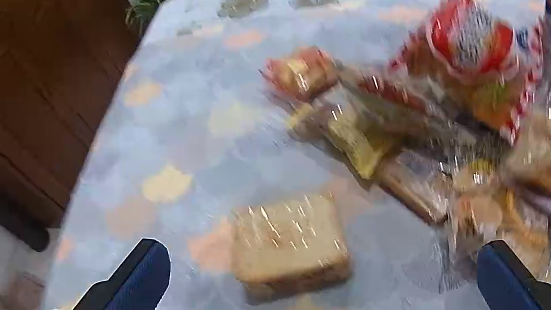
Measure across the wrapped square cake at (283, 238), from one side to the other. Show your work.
True span ≈ 7.0 cm
Opposite edges: (275, 201), (297, 294)
Apparent span = √((297 − 275)² + (294 − 201)²) = 96 px
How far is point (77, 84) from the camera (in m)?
1.225
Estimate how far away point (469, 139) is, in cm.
26.8
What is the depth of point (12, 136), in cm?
89.2
